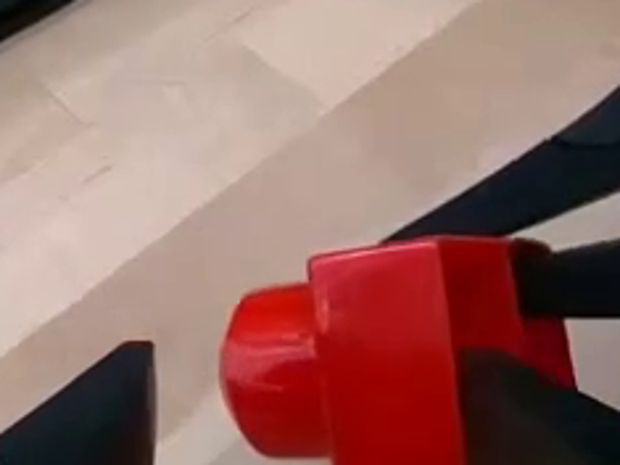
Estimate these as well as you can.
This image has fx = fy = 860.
distance from the red block @ [423, 357] to the round stud @ [265, 368] is roughly 2.3 centimetres
The longest measurement of the round stud @ [265, 368] is around 2.5 centimetres.
